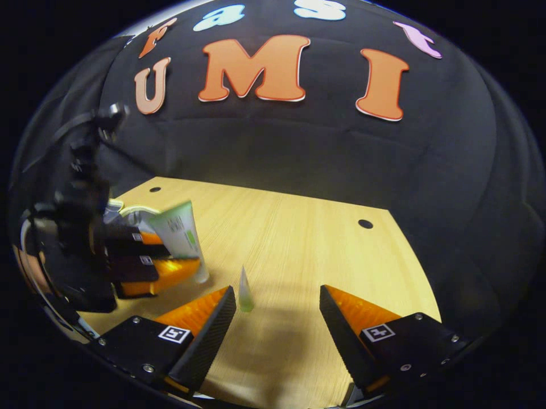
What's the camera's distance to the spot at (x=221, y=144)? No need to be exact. 24 in.
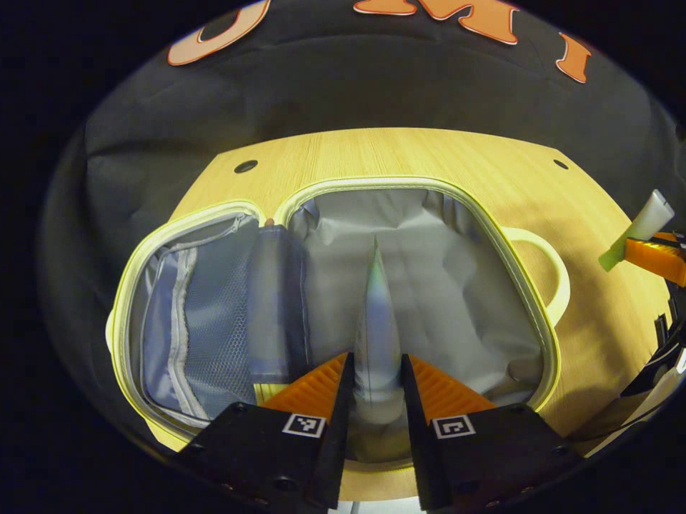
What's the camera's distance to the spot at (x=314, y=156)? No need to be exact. 17 in.
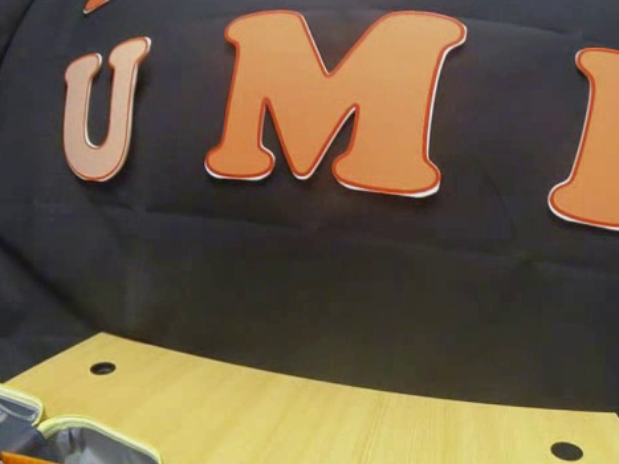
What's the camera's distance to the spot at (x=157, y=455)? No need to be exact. 16 in.
